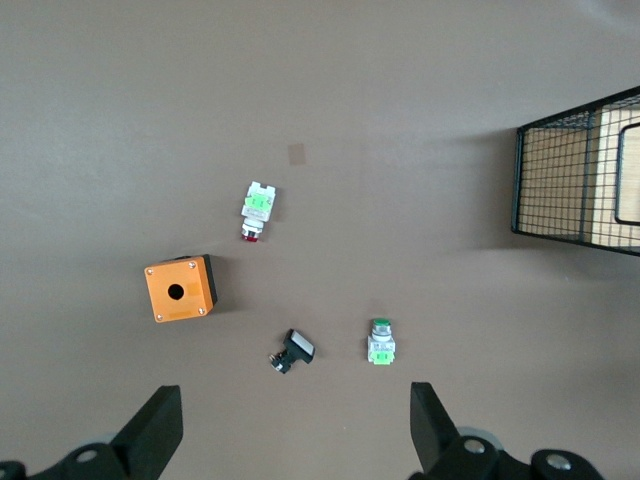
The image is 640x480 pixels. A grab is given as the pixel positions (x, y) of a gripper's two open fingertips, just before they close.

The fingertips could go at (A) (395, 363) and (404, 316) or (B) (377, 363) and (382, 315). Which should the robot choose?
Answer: B

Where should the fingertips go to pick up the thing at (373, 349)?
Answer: [[361, 339], [398, 339]]

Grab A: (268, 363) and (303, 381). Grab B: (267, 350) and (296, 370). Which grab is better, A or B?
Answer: B

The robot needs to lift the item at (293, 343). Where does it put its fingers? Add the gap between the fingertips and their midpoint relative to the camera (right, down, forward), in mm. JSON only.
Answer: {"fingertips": [[276, 328], [315, 365]], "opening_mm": 83, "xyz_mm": [-41, 157, 592]}

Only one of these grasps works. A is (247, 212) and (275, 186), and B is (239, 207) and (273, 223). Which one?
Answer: B

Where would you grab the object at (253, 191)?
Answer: [[238, 207], [276, 218]]

